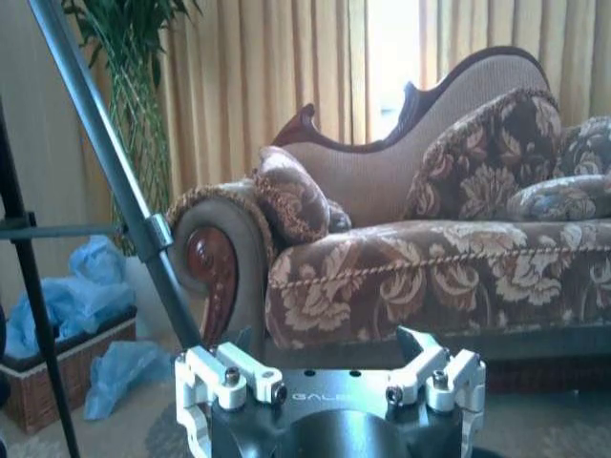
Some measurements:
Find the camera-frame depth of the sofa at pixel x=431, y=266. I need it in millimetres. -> ~899 mm
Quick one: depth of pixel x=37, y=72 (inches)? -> ~75.1 in
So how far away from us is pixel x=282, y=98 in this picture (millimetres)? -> ~2308 mm
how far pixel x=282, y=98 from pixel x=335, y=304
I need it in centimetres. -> ~169.5 cm
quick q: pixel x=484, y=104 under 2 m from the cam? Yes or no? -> yes
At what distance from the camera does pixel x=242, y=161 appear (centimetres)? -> ~232.5 cm
